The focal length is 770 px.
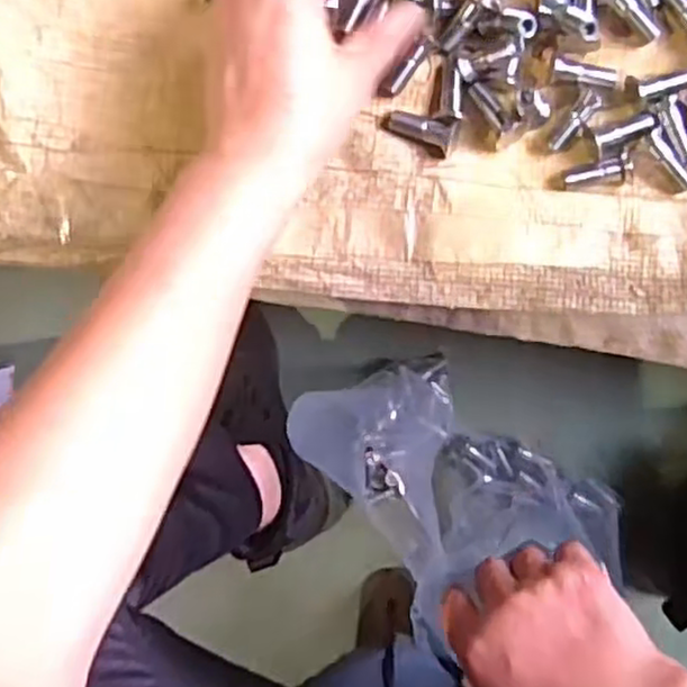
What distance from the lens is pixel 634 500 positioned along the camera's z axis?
688 mm

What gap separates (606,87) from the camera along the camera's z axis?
1.209 feet

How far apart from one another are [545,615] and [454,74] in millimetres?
263

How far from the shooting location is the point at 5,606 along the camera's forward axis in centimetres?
26.9

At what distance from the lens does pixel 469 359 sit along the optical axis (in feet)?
2.261

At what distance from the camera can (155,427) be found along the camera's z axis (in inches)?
11.85

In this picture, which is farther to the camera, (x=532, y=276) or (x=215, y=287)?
(x=532, y=276)

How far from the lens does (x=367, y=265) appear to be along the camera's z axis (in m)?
0.391

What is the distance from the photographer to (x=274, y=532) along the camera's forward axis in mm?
656

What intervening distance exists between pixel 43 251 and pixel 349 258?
152 mm

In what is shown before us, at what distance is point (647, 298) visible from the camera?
36.6 centimetres

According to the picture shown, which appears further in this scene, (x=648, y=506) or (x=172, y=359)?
(x=648, y=506)

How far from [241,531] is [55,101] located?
0.327 m

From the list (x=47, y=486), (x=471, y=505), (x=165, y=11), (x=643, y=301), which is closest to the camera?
(x=47, y=486)

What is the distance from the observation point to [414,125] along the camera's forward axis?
0.381m

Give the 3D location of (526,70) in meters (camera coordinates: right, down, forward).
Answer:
(0.095, -0.143, 0.382)

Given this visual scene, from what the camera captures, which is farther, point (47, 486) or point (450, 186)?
point (450, 186)

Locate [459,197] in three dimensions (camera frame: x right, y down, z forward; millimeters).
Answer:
(59, -74, 381)

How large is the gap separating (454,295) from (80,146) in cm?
20.0

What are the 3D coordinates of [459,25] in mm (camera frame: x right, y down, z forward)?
(59, -163, 377)

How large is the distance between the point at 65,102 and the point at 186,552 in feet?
0.892

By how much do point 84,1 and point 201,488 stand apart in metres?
0.309

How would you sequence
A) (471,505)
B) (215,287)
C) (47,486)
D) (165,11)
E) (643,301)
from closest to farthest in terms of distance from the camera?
(47,486), (215,287), (643,301), (165,11), (471,505)
